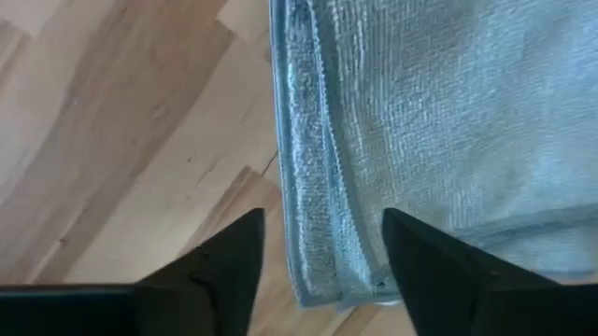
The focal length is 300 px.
Prompt: how much do we translate the arm in the plane perpendicular to the gripper's axis to target the cloth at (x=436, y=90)
Response: right 52 mm and up 43 mm

Prompt: Estimate the distance between the camera and the cloth.
Response: approx. 138 mm

